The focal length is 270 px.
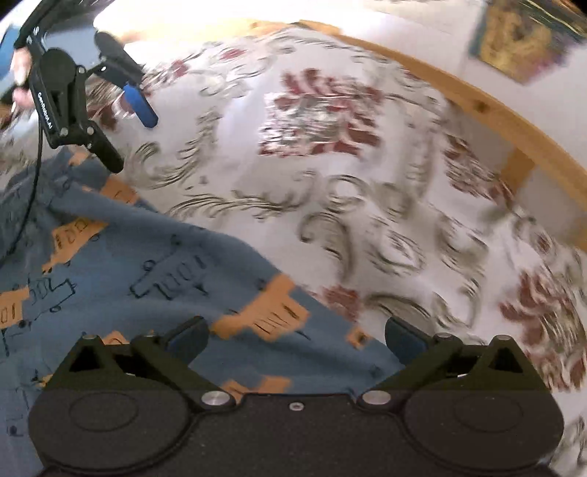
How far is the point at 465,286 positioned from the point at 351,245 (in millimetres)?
112

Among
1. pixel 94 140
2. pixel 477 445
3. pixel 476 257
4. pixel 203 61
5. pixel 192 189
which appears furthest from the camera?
pixel 203 61

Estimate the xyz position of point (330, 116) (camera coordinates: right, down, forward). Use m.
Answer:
(0.041, -0.169, 0.308)

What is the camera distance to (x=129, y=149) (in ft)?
0.834

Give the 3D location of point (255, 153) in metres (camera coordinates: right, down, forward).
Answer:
(-0.050, -0.118, 0.306)

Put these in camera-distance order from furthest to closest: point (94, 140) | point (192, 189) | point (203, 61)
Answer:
point (203, 61)
point (192, 189)
point (94, 140)

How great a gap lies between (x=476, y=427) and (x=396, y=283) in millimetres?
178

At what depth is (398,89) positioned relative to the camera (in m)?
0.335

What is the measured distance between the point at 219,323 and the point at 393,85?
390mm

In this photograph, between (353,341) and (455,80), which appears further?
(455,80)

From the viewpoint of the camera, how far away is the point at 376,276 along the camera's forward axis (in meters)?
0.218

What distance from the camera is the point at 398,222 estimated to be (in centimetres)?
25.5

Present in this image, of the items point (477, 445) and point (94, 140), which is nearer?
point (477, 445)

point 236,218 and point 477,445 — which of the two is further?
point 236,218

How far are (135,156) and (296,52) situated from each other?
0.272 metres

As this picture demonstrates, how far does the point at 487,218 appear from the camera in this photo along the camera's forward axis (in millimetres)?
283

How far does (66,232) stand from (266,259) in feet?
0.701

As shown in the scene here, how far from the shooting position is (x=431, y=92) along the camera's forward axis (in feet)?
1.111

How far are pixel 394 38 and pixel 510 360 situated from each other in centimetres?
63.9

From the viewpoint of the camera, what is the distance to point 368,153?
0.295 metres

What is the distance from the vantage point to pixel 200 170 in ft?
0.938

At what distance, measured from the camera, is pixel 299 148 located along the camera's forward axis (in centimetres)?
29.8

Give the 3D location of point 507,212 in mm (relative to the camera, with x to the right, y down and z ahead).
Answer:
(302, -58, 307)
